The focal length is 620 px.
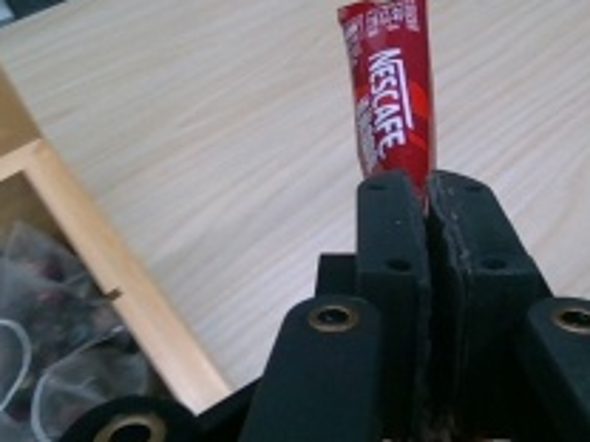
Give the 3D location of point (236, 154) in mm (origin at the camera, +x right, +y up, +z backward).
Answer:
(-29, 35, -320)

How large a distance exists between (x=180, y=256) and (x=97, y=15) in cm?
22.2

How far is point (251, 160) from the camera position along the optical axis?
1.035 feet

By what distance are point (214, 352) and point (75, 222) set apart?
8.0 centimetres

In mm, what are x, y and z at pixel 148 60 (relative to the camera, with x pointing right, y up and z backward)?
(-88, 98, -381)

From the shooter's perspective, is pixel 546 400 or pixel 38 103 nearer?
pixel 546 400

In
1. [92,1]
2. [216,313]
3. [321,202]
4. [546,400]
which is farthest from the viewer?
[92,1]

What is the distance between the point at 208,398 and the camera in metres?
0.157

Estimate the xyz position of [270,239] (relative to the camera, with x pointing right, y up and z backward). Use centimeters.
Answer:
(-1.0, -0.8, -28.1)

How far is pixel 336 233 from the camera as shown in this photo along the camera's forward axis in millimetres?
279

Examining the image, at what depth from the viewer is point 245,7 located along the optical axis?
0.409 metres

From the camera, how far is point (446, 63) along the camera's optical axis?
0.347 metres

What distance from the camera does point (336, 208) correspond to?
0.288m

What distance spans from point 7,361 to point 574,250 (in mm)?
216

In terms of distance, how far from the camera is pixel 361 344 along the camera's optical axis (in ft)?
0.222

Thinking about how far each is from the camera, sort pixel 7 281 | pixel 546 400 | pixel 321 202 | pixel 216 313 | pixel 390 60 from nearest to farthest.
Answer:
1. pixel 546 400
2. pixel 390 60
3. pixel 7 281
4. pixel 216 313
5. pixel 321 202

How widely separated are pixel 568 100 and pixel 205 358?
25.0 cm

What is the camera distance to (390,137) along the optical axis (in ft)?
0.424

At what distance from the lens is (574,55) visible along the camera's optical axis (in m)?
0.340

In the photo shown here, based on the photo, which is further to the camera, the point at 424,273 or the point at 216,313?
the point at 216,313

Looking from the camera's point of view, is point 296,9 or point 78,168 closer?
point 78,168

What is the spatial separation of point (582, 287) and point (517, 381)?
19.0 cm

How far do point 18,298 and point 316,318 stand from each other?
150mm
